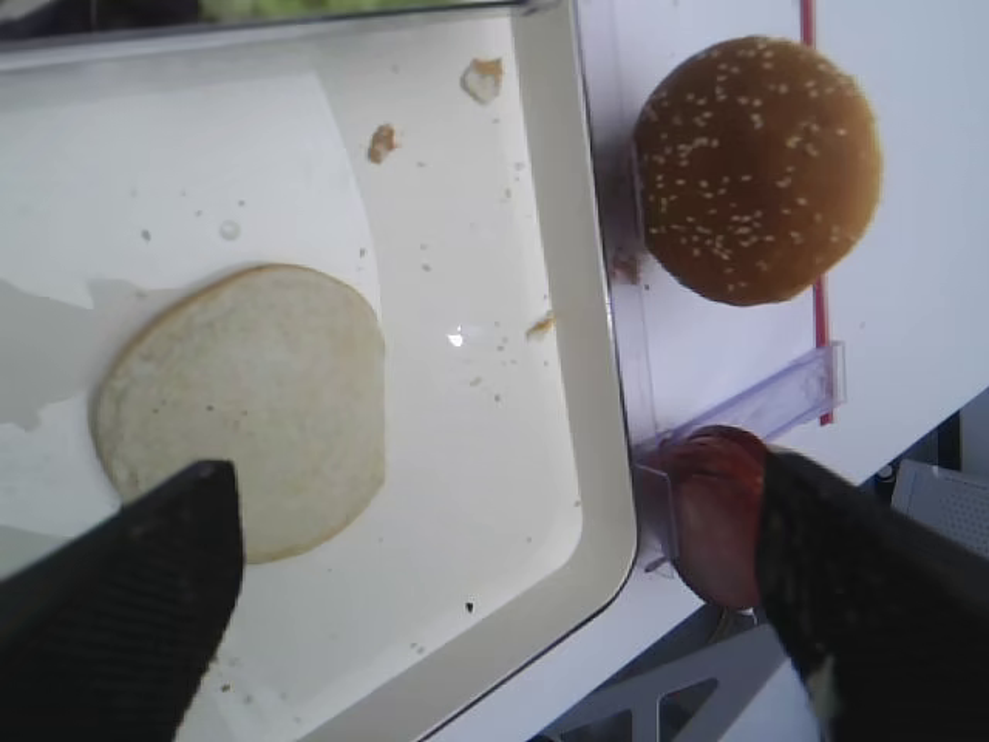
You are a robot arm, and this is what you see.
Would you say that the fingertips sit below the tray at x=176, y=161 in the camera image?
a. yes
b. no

a

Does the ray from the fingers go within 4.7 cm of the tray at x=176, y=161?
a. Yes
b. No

b

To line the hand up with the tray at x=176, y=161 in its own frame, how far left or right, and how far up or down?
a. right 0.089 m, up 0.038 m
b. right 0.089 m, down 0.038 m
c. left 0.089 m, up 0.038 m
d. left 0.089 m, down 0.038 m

c

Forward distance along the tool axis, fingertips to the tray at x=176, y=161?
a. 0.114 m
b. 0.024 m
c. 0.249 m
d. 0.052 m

a

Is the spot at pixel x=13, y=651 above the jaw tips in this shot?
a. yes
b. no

b

